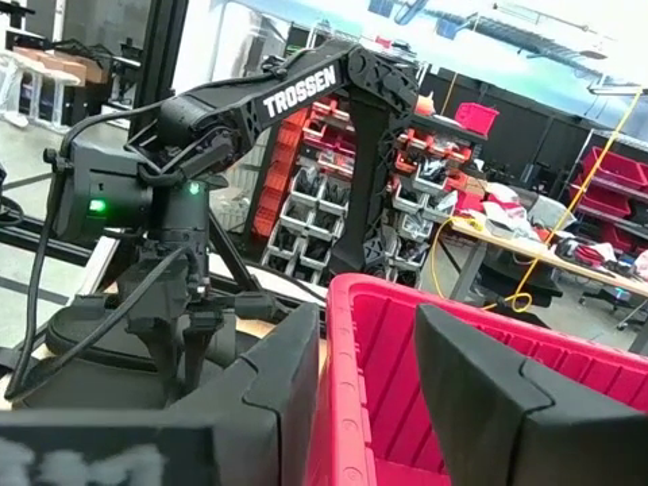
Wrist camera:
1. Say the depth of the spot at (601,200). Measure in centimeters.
437.9 cm
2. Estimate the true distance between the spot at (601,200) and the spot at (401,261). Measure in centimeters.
320.9 cm
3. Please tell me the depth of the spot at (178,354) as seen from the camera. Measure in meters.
0.401 m
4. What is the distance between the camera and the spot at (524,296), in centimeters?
224.6 cm
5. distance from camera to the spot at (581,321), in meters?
3.517 m
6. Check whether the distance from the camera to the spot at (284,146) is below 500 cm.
yes
